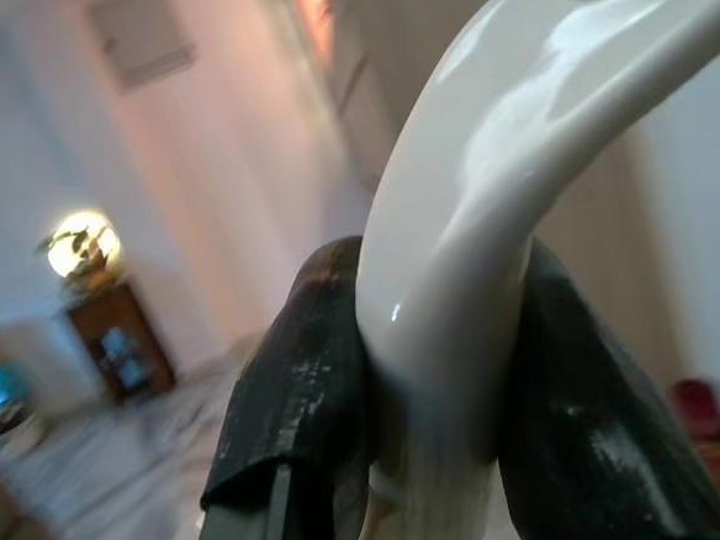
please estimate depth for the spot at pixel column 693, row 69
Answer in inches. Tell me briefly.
Estimated at 2.5 inches.
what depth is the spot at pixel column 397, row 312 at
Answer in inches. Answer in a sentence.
It's about 2.3 inches away.
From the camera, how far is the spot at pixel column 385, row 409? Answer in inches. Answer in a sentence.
Its depth is about 2.5 inches.
